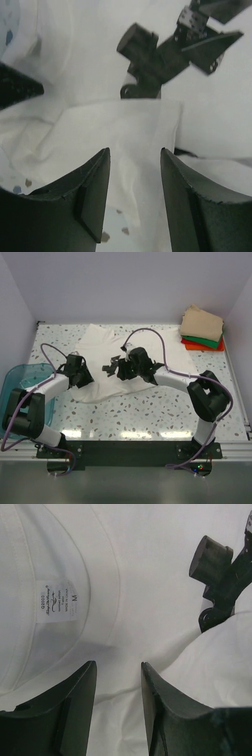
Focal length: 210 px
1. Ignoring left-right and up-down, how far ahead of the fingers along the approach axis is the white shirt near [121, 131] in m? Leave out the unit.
0.06
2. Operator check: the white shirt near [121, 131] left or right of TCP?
left
